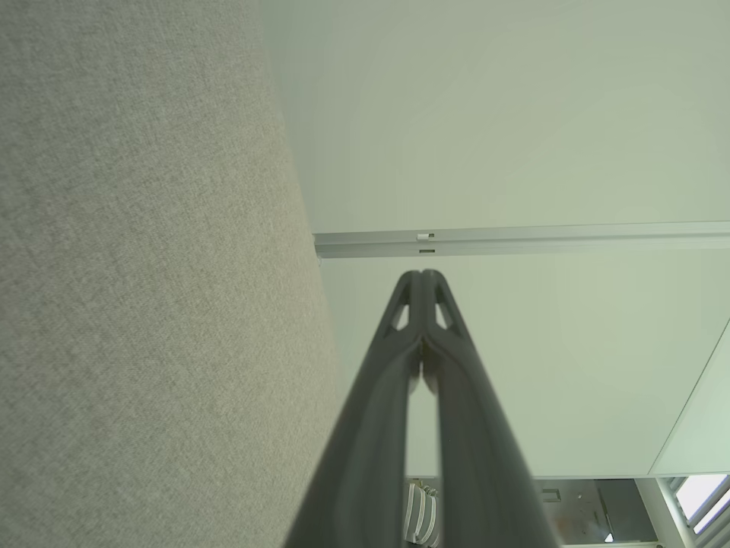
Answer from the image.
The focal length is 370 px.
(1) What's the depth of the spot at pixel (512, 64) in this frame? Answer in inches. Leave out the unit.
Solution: 21.2
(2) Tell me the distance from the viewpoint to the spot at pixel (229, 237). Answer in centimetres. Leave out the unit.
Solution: 24.8
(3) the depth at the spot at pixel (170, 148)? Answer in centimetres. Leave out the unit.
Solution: 19.8
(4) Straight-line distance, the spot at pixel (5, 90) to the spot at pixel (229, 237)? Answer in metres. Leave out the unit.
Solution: 0.133
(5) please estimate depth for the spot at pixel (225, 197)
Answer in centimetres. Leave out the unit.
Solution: 24.6
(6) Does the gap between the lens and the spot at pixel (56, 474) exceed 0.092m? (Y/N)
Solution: Y.
